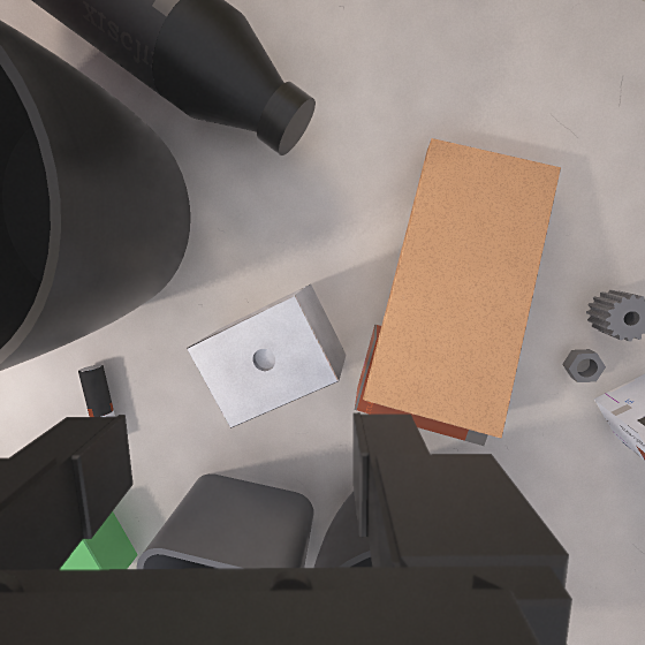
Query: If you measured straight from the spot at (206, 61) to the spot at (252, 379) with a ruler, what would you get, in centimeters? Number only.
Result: 14.4
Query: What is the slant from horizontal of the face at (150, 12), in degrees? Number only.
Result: 1
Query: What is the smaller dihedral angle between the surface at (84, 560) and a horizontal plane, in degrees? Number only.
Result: 0
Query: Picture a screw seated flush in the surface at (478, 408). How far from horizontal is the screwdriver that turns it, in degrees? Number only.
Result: 71
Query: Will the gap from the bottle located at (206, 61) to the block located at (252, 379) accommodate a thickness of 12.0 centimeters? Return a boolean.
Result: False
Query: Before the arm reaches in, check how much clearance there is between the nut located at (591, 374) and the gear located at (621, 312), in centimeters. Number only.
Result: 1.1
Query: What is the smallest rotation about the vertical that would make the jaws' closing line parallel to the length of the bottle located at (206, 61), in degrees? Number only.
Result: 36
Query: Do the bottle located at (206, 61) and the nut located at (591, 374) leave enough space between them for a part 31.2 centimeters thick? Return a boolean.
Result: False
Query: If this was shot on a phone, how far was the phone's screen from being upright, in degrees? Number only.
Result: 76
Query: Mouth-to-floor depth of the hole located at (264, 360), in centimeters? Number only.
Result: 0.4
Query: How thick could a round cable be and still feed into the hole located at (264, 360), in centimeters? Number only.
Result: 1.1
